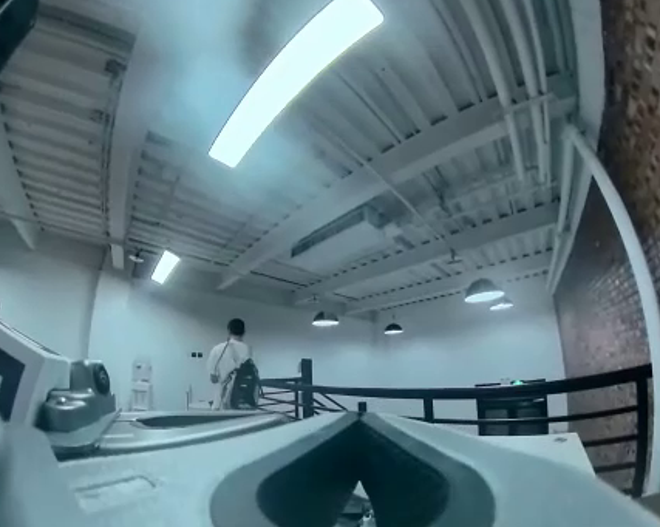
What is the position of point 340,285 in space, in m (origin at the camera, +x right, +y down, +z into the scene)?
(0.213, 0.433, 4.698)

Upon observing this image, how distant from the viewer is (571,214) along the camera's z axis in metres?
1.836

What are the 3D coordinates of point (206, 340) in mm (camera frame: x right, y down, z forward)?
(-2477, 1450, 4278)

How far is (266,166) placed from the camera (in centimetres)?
225.1

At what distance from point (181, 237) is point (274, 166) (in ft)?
6.837

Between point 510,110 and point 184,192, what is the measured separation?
9.998 feet

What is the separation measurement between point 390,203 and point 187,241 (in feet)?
10.017

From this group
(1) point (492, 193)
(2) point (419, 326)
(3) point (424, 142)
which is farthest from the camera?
(2) point (419, 326)

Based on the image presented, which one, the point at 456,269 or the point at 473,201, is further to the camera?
the point at 456,269

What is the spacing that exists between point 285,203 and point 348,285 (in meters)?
2.273

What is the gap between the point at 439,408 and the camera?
5.268 meters

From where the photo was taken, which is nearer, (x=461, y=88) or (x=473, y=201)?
(x=461, y=88)

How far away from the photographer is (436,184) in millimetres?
2379

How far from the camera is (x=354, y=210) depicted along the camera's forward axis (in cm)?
271.8

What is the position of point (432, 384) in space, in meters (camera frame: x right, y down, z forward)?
(2.817, 3.349, 5.598)

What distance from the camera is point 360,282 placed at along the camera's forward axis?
433.8cm

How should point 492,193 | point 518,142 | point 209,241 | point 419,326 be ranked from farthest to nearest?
point 419,326 > point 209,241 > point 492,193 > point 518,142

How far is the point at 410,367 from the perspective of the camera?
20.153ft

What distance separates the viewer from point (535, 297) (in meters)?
4.483

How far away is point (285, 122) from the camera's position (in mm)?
1823

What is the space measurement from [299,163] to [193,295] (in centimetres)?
356.4

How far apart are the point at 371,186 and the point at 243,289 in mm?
4030

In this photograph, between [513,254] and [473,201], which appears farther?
[513,254]
